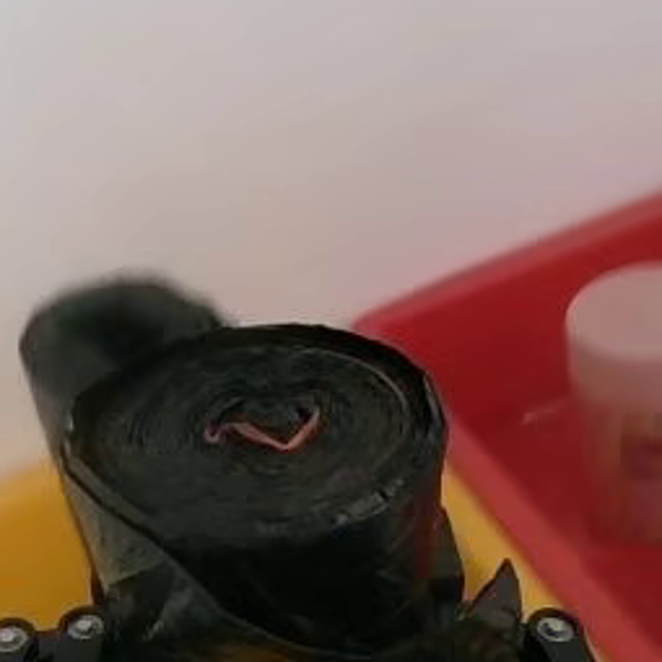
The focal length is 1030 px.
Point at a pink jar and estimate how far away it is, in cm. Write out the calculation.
Position in the image: (652, 331)
Endpoints: (652, 263), (652, 541)
Apparent size = 541 - 263 = 278 px
True size ≈ 9.2 cm
Distance = focal length · true size / apparent size = 1030 · 9.2 / 278 = 34.1 cm
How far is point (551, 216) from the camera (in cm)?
39.5
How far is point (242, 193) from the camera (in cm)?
35.0
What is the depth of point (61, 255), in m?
0.340
